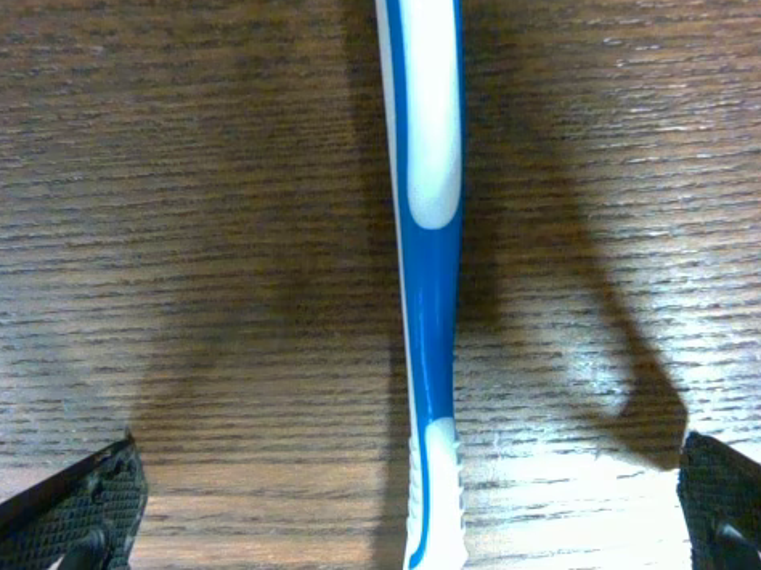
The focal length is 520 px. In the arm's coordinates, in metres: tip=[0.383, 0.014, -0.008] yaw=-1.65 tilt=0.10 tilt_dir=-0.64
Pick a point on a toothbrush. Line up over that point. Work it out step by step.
Toothbrush: at (418, 15)
Going straight down, the gripper lands at: (391, 457)
Gap right in the image ≈ 0.002 m
Gap up in the image ≈ 0.073 m
Image right, in the arm's axes = (cos(yaw), sin(yaw)) = (cos(-1.65), sin(-1.65)) = (-0.079, -0.997)
Image up, in the arm's axes = (-sin(yaw), cos(yaw)) = (0.997, -0.079)
Move = gap right × image right + gap up × image up = 0.002 × (-0.079, -0.997) + 0.073 × (0.997, -0.079) = (0.073, -0.008) m
Goal = tip + move = (0.383, 0.014) + (0.073, -0.008) = (0.456, 0.006) m
Length of the move = √(0.073² + (-0.008)²) = 0.073 m
Lined up before moving (within 0.02 m)? 0.073 ≥ 0.02, so no
